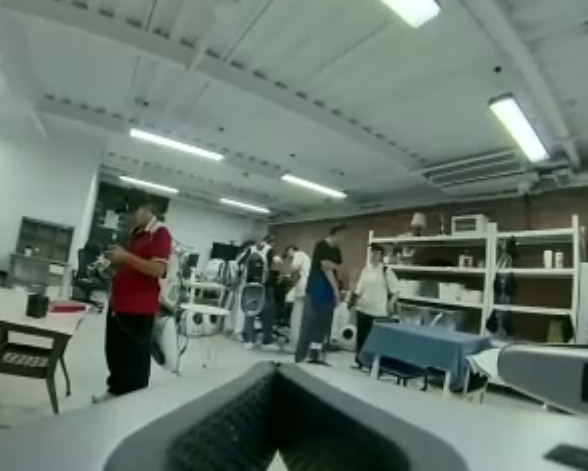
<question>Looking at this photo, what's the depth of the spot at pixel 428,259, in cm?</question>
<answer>426.0 cm.</answer>
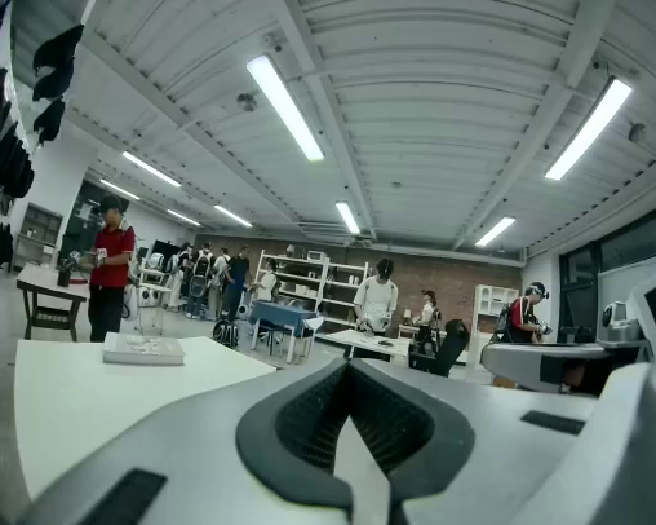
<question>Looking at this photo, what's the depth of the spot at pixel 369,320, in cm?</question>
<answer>217.0 cm.</answer>
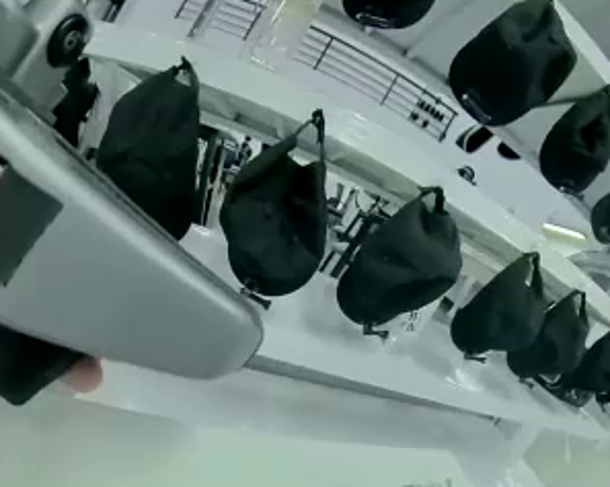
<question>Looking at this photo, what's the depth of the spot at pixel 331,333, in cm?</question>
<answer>63.0 cm.</answer>
